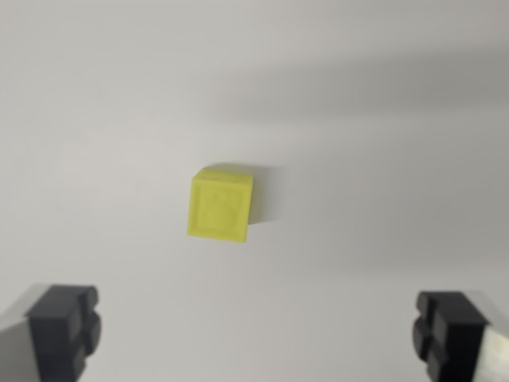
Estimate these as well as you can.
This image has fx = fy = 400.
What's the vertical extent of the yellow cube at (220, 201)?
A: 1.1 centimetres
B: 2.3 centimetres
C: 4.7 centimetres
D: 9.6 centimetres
C
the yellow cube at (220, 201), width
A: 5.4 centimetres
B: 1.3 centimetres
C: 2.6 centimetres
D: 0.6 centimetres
A
